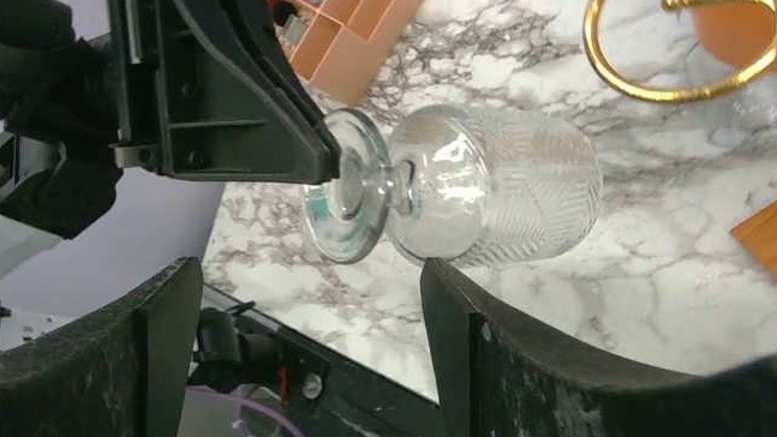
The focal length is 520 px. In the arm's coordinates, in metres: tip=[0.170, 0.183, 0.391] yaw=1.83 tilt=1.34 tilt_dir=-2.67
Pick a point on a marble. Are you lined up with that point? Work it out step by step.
Marble: at (659, 293)
Spot straight below the gripper: (652, 359)
Offset right in the picture ≈ 0.016 m
Offset up in the picture ≈ 0.049 m
Picture right, in the arm's axes = (cos(yaw), sin(yaw)) = (cos(1.83), sin(1.83)) = (-0.256, 0.967)
Picture up, in the arm's axes = (-sin(yaw), cos(yaw)) = (-0.967, -0.256)
Move = offset right · picture right + offset up · picture up = 0.016 · (-0.256, 0.967) + 0.049 · (-0.967, -0.256) = (-0.051, 0.003) m
Goal = tip + move = (0.170, 0.183) + (-0.051, 0.003) = (0.119, 0.186) m
Length of the move = √((-0.051)² + 0.003²) = 0.051 m
Lined up (within 0.02 m)? 0.051 ≥ 0.02, so no
